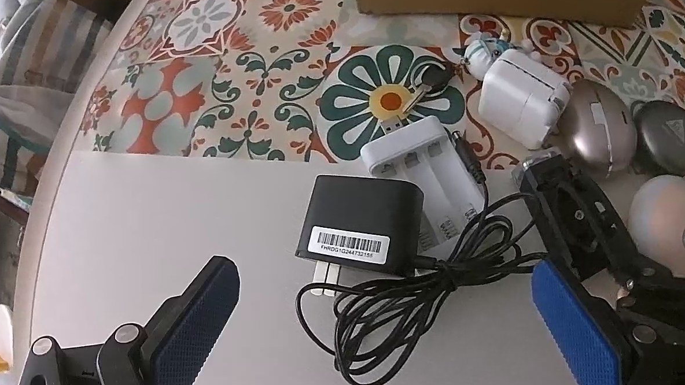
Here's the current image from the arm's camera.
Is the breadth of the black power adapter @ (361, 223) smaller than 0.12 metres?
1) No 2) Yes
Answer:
2) Yes
